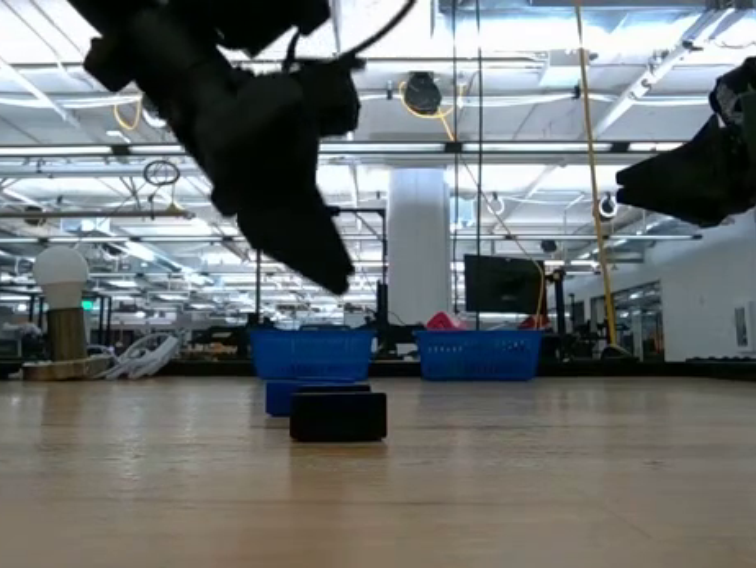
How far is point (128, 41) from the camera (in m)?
0.324
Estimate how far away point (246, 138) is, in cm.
25.1
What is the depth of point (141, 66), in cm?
32.5
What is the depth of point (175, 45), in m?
0.321
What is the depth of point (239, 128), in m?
0.249
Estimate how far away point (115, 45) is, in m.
0.331
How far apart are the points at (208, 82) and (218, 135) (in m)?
0.092
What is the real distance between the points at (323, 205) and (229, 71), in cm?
10.8
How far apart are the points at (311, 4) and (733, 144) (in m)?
0.316
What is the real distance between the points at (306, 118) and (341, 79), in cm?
6.8
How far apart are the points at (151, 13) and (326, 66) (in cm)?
10.9
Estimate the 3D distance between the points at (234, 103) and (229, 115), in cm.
0.6
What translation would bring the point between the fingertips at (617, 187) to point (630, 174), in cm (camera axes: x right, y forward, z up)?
-0.4, -3.1, 0.5
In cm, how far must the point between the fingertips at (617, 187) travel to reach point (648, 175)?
4.1
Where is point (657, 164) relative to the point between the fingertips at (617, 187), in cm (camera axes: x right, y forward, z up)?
1.1, -4.4, 1.0
